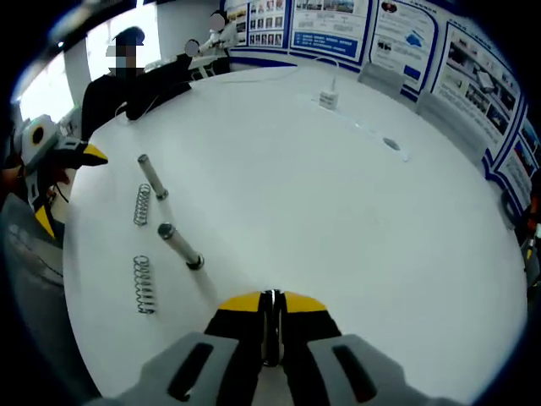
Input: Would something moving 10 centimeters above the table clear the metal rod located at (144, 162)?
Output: Yes.
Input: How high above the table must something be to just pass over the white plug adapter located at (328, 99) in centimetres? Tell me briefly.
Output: Its top is 4.0 centimeters up.
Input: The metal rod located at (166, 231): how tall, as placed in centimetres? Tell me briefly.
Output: I'd say 5.9 centimeters.
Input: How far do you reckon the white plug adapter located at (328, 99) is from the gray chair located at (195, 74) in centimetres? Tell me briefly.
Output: roughly 208.9 centimeters
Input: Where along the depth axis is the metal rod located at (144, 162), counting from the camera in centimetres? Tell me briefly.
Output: Roughly 13.5 centimeters.
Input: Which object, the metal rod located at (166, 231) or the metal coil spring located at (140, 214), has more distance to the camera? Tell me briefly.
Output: The metal coil spring sits farther back.
